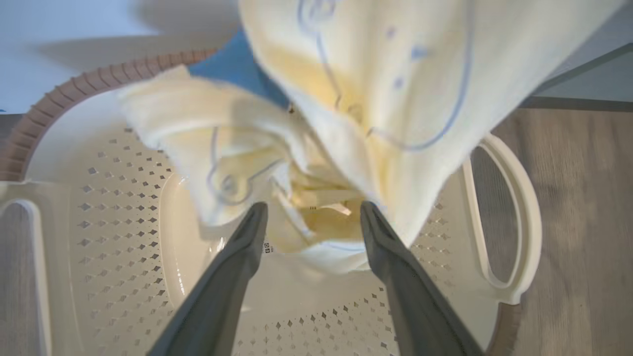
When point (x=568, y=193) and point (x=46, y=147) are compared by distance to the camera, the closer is point (x=46, y=147).
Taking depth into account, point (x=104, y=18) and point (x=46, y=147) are 11.3 centimetres apart.
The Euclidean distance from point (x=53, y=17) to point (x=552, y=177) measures 62.0 centimetres.
